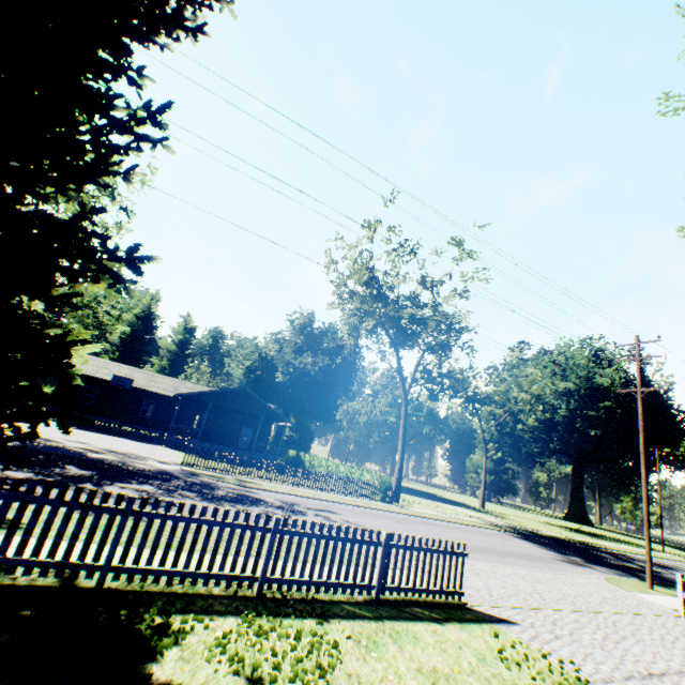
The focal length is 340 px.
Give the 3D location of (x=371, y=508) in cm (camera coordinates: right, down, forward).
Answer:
(178, 1006, 2070)

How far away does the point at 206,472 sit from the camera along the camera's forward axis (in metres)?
19.1

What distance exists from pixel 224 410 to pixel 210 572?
3261cm

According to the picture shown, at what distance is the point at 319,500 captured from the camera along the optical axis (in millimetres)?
19344

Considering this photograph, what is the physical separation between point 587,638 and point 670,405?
238ft

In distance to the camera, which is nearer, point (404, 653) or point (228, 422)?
point (404, 653)

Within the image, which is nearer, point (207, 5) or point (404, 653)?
point (404, 653)

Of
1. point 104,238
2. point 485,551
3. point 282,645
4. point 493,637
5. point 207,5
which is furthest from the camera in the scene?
point 485,551

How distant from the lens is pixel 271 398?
5300cm

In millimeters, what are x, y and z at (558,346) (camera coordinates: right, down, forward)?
(46636, 810, 74062)

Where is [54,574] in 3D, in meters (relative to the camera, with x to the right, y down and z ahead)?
(-4.29, 3.44, 5.09)

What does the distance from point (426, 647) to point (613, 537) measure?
60834mm

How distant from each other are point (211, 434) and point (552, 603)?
102 feet

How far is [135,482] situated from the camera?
42.3 ft

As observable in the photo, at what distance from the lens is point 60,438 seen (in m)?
20.2

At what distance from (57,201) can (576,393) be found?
71.6m

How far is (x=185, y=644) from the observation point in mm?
4305

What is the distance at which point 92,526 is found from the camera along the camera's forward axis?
5.32 meters

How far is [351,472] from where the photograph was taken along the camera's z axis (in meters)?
29.2

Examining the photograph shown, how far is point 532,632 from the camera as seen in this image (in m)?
7.30

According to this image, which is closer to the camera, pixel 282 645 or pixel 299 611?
pixel 282 645

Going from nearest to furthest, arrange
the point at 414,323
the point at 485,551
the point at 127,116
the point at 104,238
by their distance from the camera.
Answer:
1. the point at 104,238
2. the point at 127,116
3. the point at 485,551
4. the point at 414,323

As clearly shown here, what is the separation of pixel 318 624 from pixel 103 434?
99.4ft
